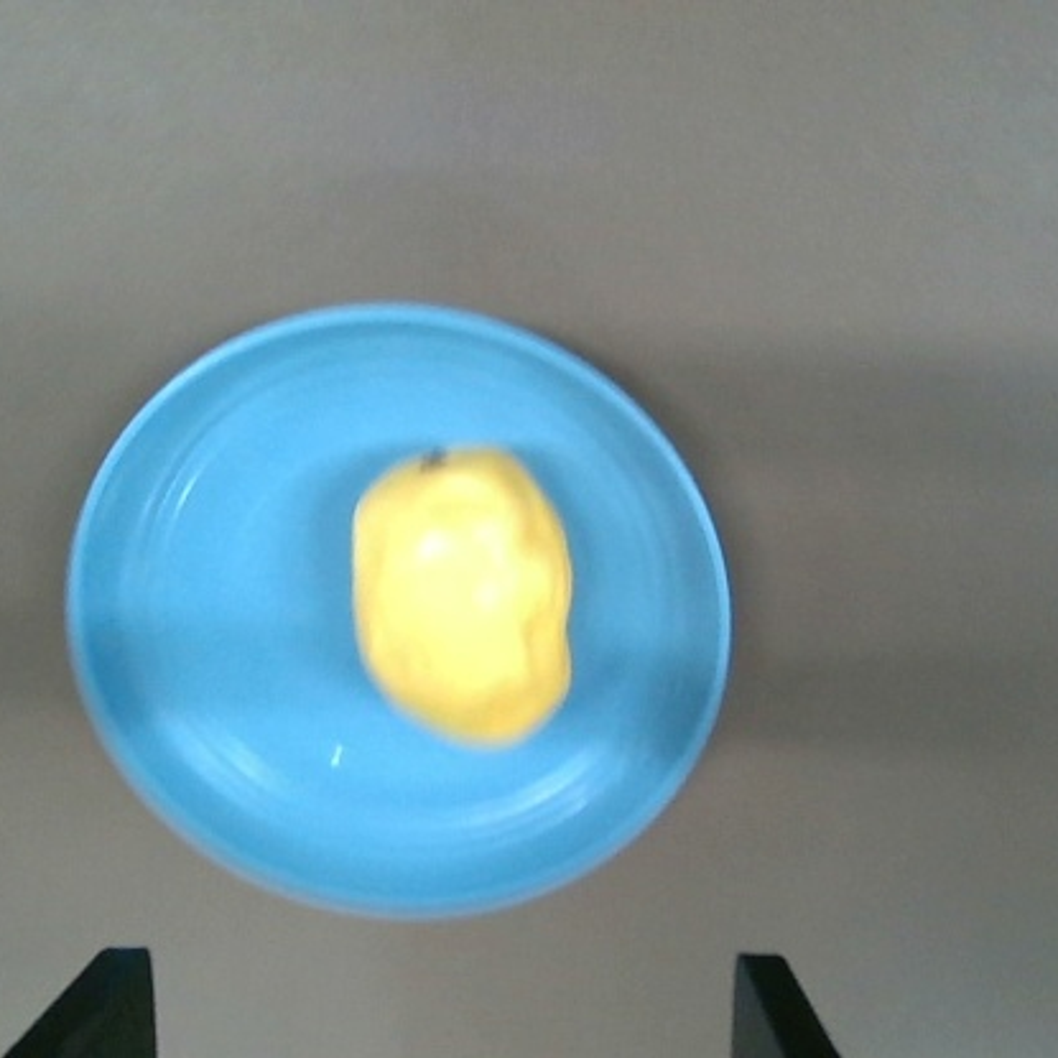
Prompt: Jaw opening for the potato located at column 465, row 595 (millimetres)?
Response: About 59 millimeters, judging by the image.

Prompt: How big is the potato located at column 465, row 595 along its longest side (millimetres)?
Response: I make the potato located at column 465, row 595 about 85 millimeters.

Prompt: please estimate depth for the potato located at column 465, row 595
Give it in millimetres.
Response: 262 millimeters from the camera.

